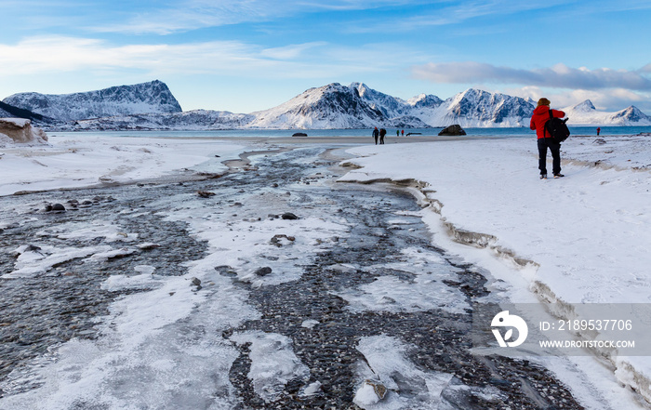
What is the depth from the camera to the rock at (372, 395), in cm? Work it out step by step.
Edge pixels: (380, 381), (360, 407)
Actual size across the view ≈ 26.4 cm
Size in pixels = √((380 - 360)² + (407 - 381)²) = 33 px
Focal length ≈ 400 px
Depth = focal length · actual size / size in pixels = 400 · 26.4 / 33 = 320.0 cm
